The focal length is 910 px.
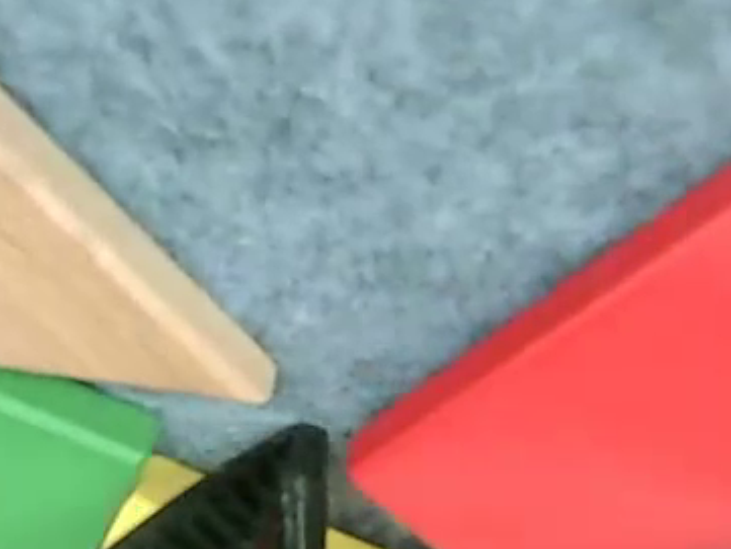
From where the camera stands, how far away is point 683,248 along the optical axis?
88 millimetres

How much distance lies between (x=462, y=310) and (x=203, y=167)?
0.033 m

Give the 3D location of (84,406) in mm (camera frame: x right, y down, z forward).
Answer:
(-33, 16, 110)

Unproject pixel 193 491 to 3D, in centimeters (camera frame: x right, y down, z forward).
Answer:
(-1.9, 2.4, 10.1)

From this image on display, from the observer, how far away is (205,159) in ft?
0.314

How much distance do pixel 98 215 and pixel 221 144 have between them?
0.57 inches

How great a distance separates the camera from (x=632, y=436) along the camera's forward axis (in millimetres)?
100

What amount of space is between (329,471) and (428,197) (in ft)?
0.140

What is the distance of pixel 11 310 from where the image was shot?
0.097 meters

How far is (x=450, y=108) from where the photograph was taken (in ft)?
0.299

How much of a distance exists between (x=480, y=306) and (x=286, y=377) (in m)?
0.026

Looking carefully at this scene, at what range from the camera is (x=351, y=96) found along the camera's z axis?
0.091 metres

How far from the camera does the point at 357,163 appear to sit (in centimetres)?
9.5

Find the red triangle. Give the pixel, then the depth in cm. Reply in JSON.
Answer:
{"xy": [638, 381], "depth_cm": 9.7}

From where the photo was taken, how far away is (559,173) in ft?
0.310
